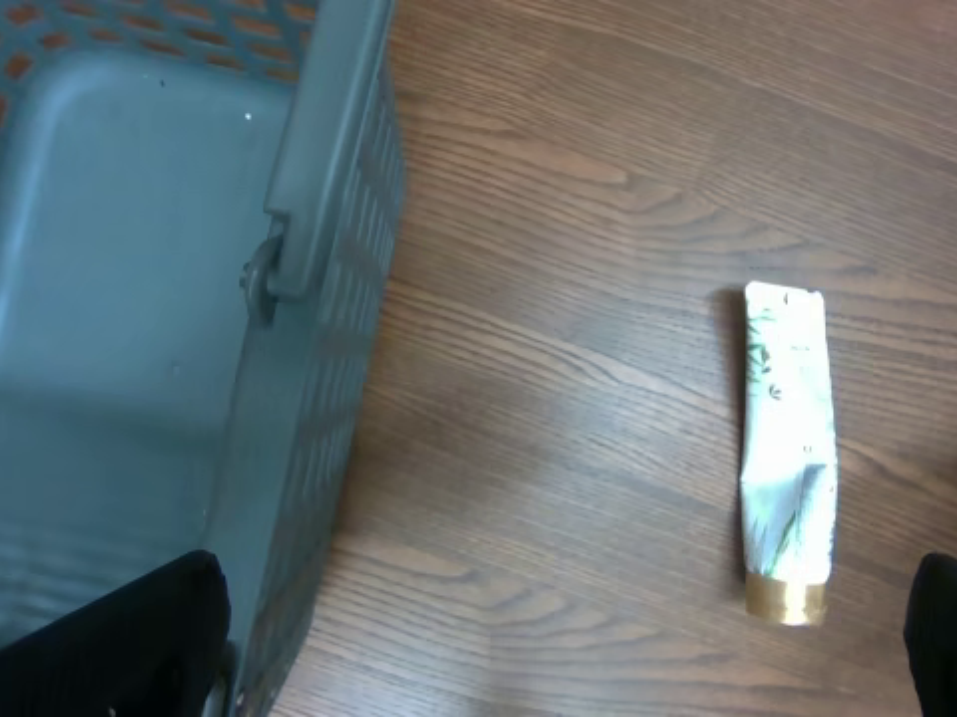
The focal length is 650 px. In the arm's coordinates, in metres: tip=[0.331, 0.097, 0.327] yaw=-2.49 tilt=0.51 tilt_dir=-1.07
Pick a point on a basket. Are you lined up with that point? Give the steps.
Basket: at (162, 160)
Going straight down, the gripper lands at: (512, 433)
Offset right in the picture ≈ -0.223 m
Offset up in the picture ≈ 0.171 m
Picture right, in the arm's axes = (cos(yaw), sin(yaw)) = (cos(-2.49), sin(-2.49)) = (-0.795, -0.606)
Picture up, in the arm's axes = (-sin(yaw), cos(yaw)) = (0.606, -0.795)
Move = offset right × picture right + offset up × picture up = -0.223 × (-0.795, -0.606) + 0.171 × (0.606, -0.795) = (0.281, -0.001) m
Target = tip + move = (0.331, 0.097) + (0.281, -0.001) = (0.612, 0.096) m
Distance to move = √(0.281² + (-0.001)²) = 0.281 m
Lined up (within 0.02 m)? 0.281 ≥ 0.02, so no
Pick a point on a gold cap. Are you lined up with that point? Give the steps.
Gold cap: at (786, 604)
Going straight down, the gripper lands at: (512, 433)
Offset right in the picture ≈ 0.166 m
Offset up in the picture ≈ -0.099 m
Picture right, in the arm's axes = (cos(yaw), sin(yaw)) = (cos(-2.49), sin(-2.49)) = (-0.795, -0.606)
Picture up, in the arm's axes = (-sin(yaw), cos(yaw)) = (0.606, -0.795)
Move = offset right × picture right + offset up × picture up = 0.166 × (-0.795, -0.606) + (-0.099) × (0.606, -0.795) = (-0.192, -0.022) m
Target = tip + move = (0.331, 0.097) + (-0.192, -0.022) = (0.139, 0.075) m
Distance to move = √((-0.192)² + (-0.022)²) = 0.193 m
Lined up (within 0.02 m)? 0.193 ≥ 0.02, so no
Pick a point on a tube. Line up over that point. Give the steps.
Tube: at (790, 445)
Going straight down, the gripper lands at: (512, 433)
Offset right in the picture ≈ 0.171 m
Offset up in the picture ≈ -0.003 m
Picture right, in the arm's axes = (cos(yaw), sin(yaw)) = (cos(-2.49), sin(-2.49)) = (-0.795, -0.606)
Picture up, in the arm's axes = (-sin(yaw), cos(yaw)) = (0.606, -0.795)
Move = offset right × picture right + offset up × picture up = 0.171 × (-0.795, -0.606) + (-0.003) × (0.606, -0.795) = (-0.138, -0.101) m
Target = tip + move = (0.331, 0.097) + (-0.138, -0.101) = (0.193, -0.004) m
Distance to move = √((-0.138)² + (-0.101)²) = 0.171 m
Lined up already (within 0.02 m)? 0.171 ≥ 0.02, so no
